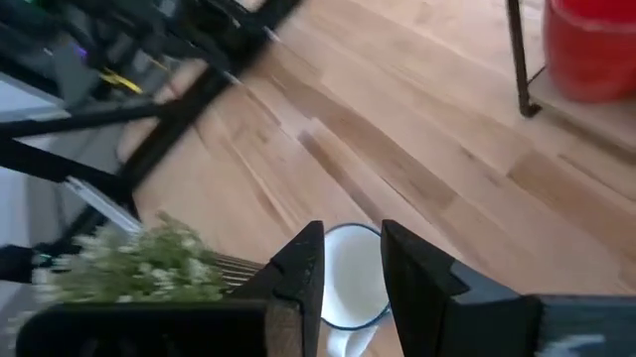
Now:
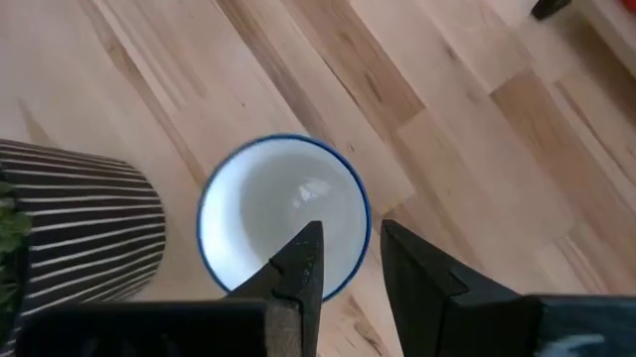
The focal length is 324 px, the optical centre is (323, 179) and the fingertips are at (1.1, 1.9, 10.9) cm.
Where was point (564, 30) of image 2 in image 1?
[552, 118]
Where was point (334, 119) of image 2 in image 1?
[394, 215]
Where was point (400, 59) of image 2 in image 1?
[435, 167]
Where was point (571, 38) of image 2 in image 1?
[560, 122]
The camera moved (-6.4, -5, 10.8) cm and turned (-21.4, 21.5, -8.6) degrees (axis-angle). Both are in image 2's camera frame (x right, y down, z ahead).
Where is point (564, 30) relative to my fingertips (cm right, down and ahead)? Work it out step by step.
In image 1: (552, 118)
Lens distortion: small
With the camera's turn undone = (552, 118) rotated by (21.4, -21.5, 8.6) degrees = (432, 27)
Disparity in x = 432 - 564 = -132 px
Pixels from centre = 432 - 323 = 109 px
Depth = (focal length · move right - pixels from centre · move ahead) / disparity = (324 · (-6.4) - 109 · 10.8) / (-132) = (-2073.6 - 1177.2) / (-132) = -3250.8 / (-132) = 24.6 cm
Right of the camera ≈ 18.6 cm
Down from the camera ≈ -11.5 cm
Offset = (right, down, depth) - fingertips = (18.6, -11.5, 24.6) - (1.1, 1.9, 10.9) = (17.5, -13.4, 13.7) cm
If I closed now, would that point be between the fingertips? no
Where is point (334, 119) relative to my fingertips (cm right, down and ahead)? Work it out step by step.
In image 1: (394, 215)
Lens distortion: small
With the camera's turn undone = (394, 215) rotated by (21.4, -21.5, 8.6) degrees = (273, 92)
Disparity in x = 273 - 334 = -61 px
Pixels from centre = 273 - 323 = -50 px
Depth = (focal length · move right - pixels from centre · move ahead) / disparity = (324 · (-6.4) - (-50) · 10.8) / (-61) = (-2073.6 - (-540)) / (-61) = -1533.6 / (-61) = 25.1 cm
Right of the camera = (x - centre x) · depth / focal length = (334 - 323) · 25.1 / 324 = 0.9 cm
Down from the camera = (y - centre y) · depth / focal length = (119 - 179) · 25.1 / 324 = -4.6 cm
Offset = (right, down, depth) - fingertips = (0.9, -4.6, 25.1) - (1.1, 1.9, 10.9) = (-0.2, -6.5, 14.2) cm
If I closed now, would that point be between the fingertips? no
